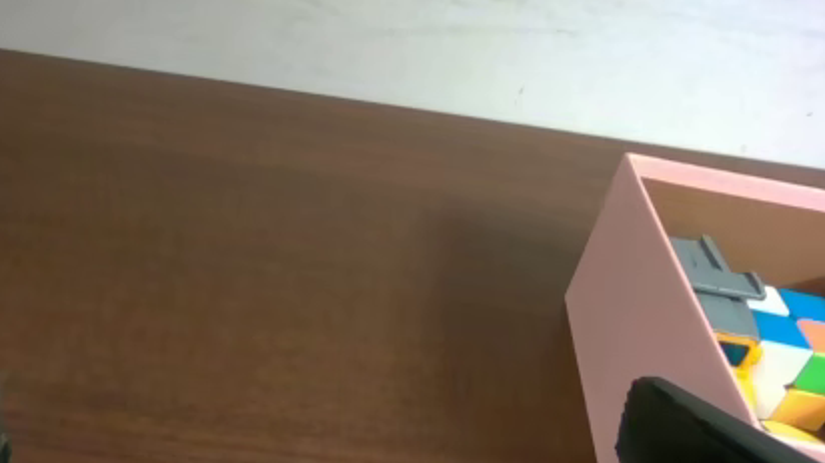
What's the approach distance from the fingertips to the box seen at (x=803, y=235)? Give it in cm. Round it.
Estimated 23 cm.
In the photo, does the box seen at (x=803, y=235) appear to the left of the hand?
No
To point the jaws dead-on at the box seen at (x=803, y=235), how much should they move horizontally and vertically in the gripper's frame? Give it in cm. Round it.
Move the gripper 26 cm to the right and 10 cm down.
